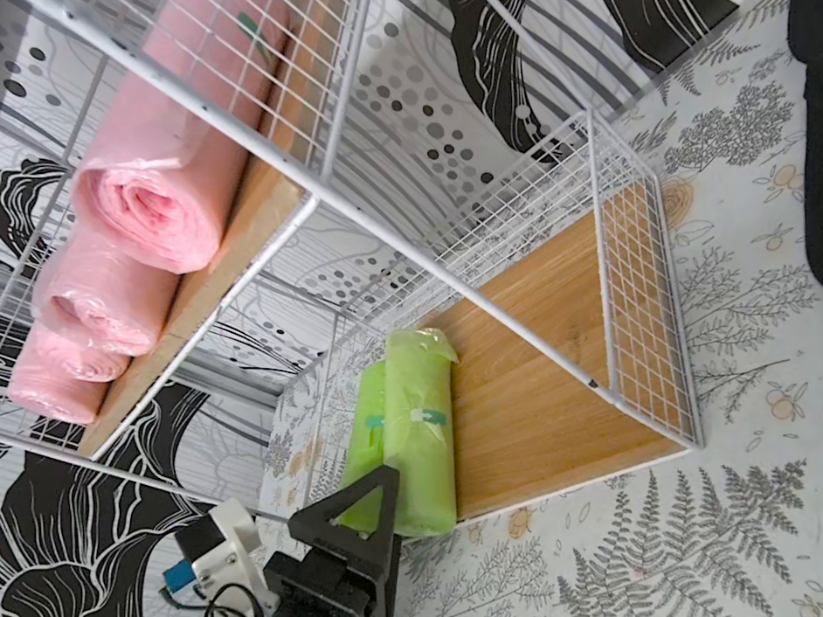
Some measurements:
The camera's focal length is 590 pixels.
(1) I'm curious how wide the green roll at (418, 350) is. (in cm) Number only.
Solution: 5.2
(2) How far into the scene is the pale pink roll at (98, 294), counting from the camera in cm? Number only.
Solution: 24.1
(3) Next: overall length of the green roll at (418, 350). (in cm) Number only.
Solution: 15.9
